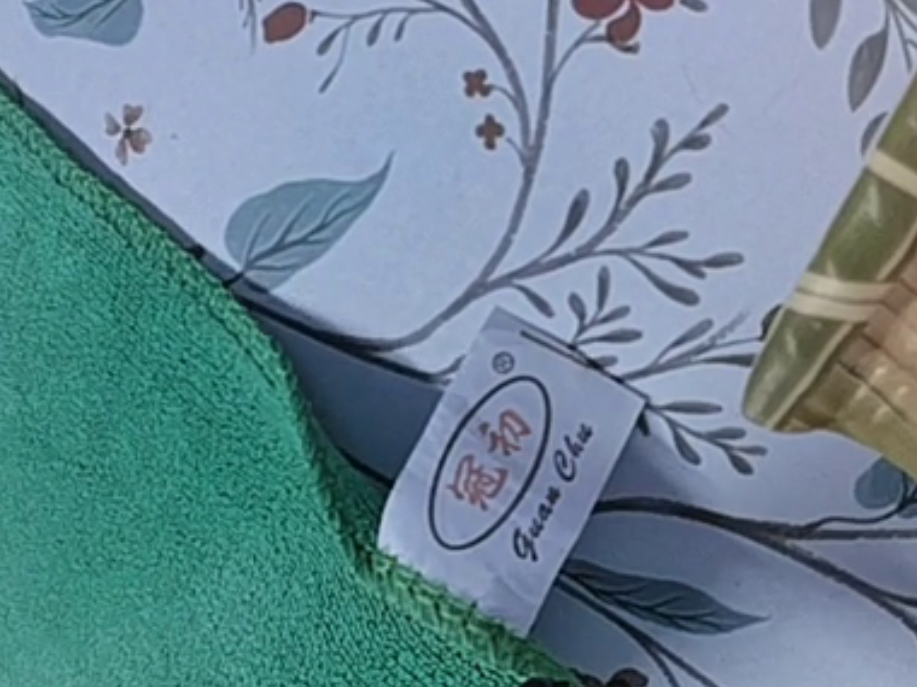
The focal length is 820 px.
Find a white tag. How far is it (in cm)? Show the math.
Position in the image: (495, 495)
Opposite edges: (445, 587), (571, 356)
Size in pixels = sqrt((571 - 445)**2 + (587 - 356)**2) = 263 px
Real size ~ 3.5 cm
Distance from the camera = focal length * real size / size in pixels = 820 * 3.5 / 263 = 10.9 cm
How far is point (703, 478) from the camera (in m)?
0.11
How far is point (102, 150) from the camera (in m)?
0.13
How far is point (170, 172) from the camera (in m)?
0.12
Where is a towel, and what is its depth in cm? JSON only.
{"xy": [88, 567], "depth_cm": 15.2}
